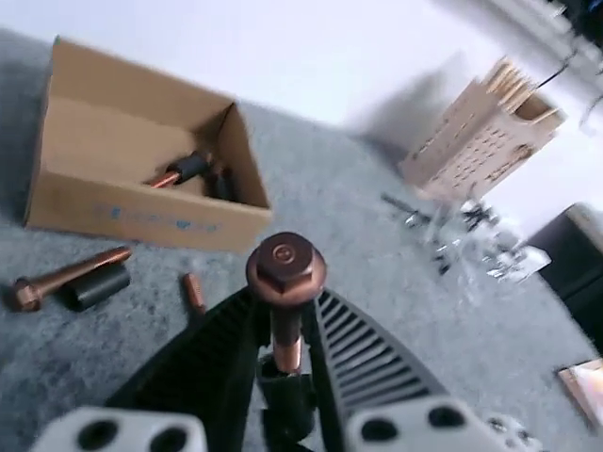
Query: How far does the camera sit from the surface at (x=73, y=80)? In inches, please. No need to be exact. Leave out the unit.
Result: 13
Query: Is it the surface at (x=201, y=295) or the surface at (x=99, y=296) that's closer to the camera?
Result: surface at (x=99, y=296)
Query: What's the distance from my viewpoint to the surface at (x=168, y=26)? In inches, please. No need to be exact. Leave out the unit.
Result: 17
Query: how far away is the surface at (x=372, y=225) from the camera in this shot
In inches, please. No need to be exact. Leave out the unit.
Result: 19
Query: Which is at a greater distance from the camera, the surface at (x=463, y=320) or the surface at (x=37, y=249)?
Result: surface at (x=463, y=320)
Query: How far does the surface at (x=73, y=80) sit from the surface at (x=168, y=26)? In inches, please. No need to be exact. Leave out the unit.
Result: 5
